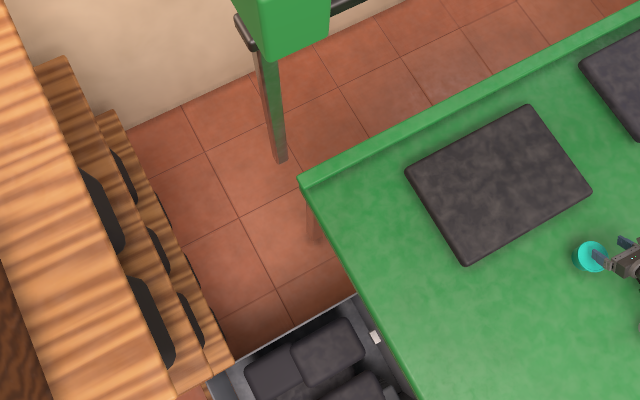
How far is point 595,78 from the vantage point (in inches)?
67.02

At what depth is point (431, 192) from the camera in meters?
1.558

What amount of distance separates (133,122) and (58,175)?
4.792ft

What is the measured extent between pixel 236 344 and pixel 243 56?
1495 millimetres

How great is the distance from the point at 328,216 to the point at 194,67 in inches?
48.35

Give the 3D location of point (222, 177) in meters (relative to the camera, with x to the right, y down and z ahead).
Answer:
(-0.525, -0.121, 2.437)

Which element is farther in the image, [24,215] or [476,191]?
[476,191]

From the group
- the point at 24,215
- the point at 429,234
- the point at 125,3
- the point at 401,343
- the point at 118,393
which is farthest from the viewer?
the point at 125,3

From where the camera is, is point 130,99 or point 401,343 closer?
point 401,343

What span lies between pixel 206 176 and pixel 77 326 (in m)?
1.487

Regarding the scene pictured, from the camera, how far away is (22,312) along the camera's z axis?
39.84 inches

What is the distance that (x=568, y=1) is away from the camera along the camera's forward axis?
110.08 inches

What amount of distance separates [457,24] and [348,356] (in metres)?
2.028

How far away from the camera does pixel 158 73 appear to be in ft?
7.223

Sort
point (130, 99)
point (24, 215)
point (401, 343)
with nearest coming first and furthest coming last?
1. point (24, 215)
2. point (401, 343)
3. point (130, 99)

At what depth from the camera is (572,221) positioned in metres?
1.598

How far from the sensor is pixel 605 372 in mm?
1469

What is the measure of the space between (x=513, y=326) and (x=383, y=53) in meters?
1.753

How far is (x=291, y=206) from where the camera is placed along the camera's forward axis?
7.895 feet

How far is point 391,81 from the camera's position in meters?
2.617

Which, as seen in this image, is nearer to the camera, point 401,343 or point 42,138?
point 42,138

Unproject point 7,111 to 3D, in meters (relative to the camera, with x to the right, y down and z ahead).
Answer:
(-0.785, -0.222, 1.136)

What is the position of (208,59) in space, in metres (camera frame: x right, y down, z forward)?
(-0.568, -0.715, 2.302)
